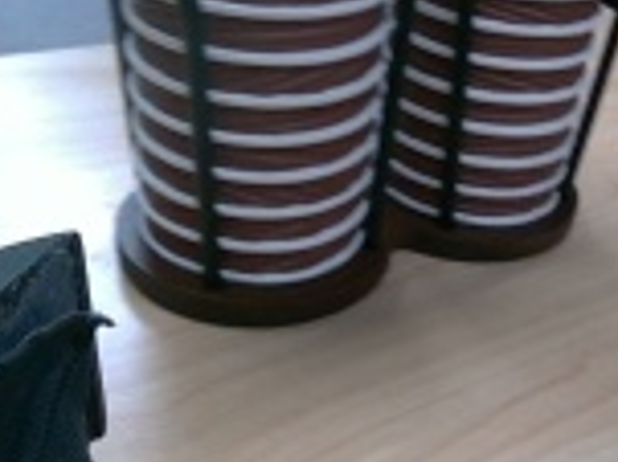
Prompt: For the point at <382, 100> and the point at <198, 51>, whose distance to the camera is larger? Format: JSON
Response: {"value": "point at <382, 100>"}

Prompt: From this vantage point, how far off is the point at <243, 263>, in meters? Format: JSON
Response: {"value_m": 0.317}

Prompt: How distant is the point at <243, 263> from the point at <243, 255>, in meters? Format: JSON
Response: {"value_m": 0.004}

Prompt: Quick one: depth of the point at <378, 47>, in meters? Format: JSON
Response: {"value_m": 0.298}

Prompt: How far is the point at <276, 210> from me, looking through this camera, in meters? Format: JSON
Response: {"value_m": 0.305}

